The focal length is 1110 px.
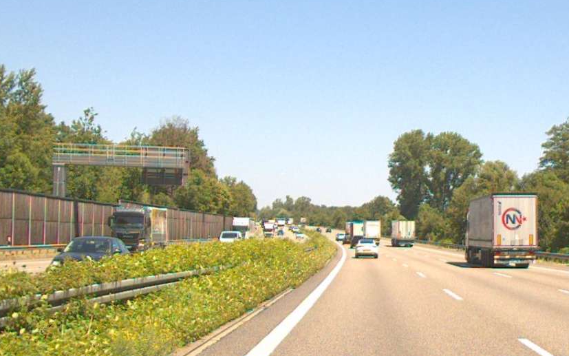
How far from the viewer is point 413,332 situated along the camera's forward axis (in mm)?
18531

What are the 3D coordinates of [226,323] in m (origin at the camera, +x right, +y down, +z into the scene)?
(-1.04, 2.52, 20.38)

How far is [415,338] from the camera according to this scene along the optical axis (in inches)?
679

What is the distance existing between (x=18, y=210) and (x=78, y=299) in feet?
218

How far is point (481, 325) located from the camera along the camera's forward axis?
1962 cm

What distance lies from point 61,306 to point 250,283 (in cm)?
1148

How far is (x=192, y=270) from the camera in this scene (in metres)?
24.8

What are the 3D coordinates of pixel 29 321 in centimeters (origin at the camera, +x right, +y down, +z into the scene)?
(-291, 159, 1315)

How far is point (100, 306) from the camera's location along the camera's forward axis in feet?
52.5

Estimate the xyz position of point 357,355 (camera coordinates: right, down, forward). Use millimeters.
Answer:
(966, 2246, 14646)

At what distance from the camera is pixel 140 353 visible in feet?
42.3

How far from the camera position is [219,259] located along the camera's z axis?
1158 inches

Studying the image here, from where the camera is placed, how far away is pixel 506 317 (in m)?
21.8

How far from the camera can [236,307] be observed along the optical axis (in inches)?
862

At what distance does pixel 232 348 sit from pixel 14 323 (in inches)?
148

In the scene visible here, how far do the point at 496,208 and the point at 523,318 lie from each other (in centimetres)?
3918
